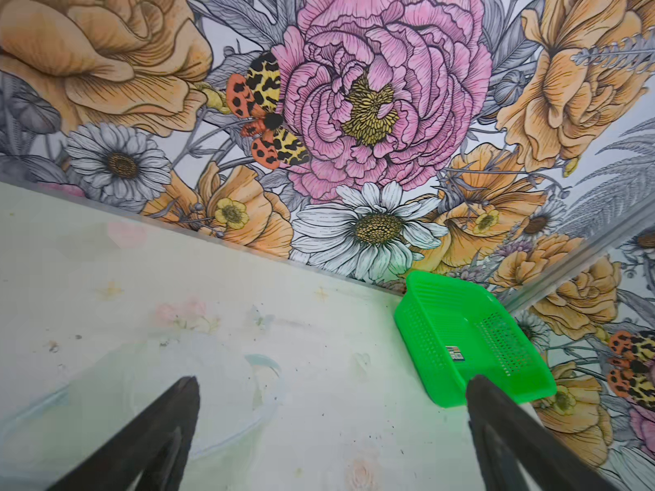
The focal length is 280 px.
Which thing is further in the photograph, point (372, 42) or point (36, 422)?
point (372, 42)

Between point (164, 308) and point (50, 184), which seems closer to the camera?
point (164, 308)

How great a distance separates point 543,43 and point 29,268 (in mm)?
727

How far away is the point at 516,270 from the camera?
2.477 ft

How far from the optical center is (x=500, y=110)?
1.466 feet

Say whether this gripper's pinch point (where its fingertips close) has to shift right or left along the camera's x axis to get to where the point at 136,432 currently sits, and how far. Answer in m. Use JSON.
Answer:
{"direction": "left", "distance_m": 0.050}

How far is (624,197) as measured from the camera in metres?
0.629

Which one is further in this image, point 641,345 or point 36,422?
point 641,345

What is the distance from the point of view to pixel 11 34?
30.5 centimetres

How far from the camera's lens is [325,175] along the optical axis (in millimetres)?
477

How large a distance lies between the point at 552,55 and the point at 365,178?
0.330m

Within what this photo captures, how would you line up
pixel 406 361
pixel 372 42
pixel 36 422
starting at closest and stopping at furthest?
pixel 36 422 → pixel 372 42 → pixel 406 361

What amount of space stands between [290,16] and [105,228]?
36.7 centimetres

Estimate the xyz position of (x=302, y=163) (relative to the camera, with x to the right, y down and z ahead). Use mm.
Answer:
(-42, -129, 458)

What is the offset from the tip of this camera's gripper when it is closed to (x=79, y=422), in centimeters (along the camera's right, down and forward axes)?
(-22.9, 10.5, 16.9)

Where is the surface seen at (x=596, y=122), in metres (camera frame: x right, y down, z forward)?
(0.495, -0.211, 0.488)

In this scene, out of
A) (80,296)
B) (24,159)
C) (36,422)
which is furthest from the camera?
(24,159)

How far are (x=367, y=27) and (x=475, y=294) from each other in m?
0.647

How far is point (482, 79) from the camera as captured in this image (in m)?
0.410

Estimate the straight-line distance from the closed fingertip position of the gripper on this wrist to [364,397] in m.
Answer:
0.396

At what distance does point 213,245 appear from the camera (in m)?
0.481

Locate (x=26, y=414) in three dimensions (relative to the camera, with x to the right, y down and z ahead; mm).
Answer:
(-262, 138, 252)

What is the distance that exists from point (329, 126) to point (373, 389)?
0.405 metres

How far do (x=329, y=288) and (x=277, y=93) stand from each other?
0.343 metres

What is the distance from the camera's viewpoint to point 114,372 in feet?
0.989

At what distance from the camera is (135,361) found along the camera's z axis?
31.8 centimetres

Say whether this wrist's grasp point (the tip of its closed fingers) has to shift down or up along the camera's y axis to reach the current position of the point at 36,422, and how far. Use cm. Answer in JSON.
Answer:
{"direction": "down", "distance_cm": 9.7}
